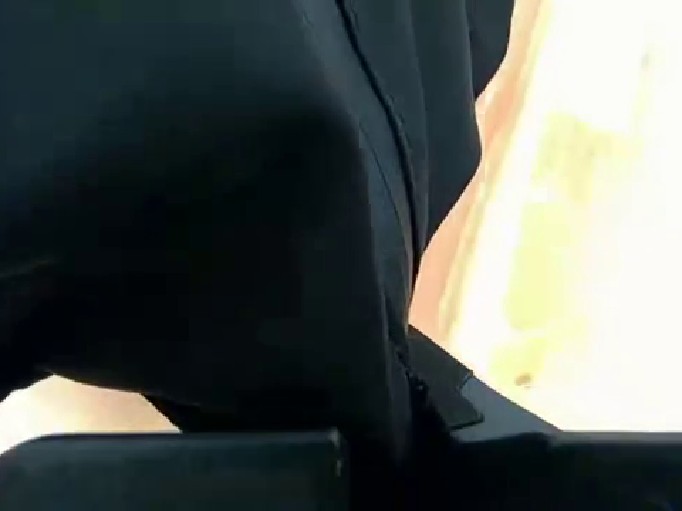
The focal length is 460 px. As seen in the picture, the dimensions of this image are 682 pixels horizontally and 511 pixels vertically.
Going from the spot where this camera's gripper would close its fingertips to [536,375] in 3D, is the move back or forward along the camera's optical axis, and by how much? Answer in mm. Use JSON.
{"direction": "forward", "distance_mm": 81}

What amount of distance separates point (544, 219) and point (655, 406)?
9.9cm

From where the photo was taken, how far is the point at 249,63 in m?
0.059

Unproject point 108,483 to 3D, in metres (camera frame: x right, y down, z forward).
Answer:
(-0.018, 0.018, 0.035)

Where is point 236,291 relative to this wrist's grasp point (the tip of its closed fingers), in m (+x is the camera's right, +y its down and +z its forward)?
(-0.021, -0.015, -0.048)

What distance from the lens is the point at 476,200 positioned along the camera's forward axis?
0.191 m

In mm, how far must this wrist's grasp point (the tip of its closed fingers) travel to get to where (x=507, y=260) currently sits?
105

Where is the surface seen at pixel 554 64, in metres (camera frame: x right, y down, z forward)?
(0.097, -0.087, 0.210)

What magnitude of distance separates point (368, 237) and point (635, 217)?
200 mm

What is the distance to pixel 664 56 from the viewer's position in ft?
0.755

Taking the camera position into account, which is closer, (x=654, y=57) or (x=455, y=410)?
(x=455, y=410)

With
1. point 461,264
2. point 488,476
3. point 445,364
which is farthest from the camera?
point 461,264

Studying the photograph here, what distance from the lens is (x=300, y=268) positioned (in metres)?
0.063

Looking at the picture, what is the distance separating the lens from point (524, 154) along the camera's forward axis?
200 mm

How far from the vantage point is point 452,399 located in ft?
0.219

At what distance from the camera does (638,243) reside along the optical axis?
0.699 feet

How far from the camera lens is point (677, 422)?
20.9 cm

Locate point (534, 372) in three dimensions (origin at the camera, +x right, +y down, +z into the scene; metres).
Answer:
(0.080, 0.048, 0.191)

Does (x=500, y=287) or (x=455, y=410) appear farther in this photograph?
(x=500, y=287)

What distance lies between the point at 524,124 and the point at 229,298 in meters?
0.181

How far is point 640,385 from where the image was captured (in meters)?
0.205

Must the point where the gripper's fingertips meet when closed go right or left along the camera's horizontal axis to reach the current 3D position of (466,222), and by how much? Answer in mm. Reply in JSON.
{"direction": "right", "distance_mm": 44}

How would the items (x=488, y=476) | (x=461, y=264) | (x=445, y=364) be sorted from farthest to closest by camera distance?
(x=461, y=264)
(x=445, y=364)
(x=488, y=476)

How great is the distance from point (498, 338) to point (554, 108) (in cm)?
10.6

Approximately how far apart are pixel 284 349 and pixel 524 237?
0.519 ft

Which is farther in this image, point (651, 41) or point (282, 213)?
point (651, 41)

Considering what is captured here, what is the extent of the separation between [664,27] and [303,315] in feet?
0.873
